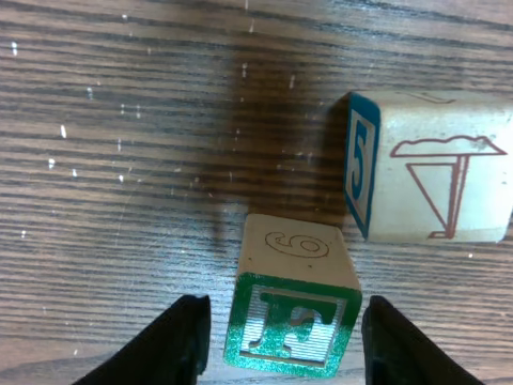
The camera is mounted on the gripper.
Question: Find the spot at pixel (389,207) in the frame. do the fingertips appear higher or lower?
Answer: lower

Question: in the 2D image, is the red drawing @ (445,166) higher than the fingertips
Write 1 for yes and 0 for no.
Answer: 1

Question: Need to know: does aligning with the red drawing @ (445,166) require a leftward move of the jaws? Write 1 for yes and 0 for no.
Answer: 0

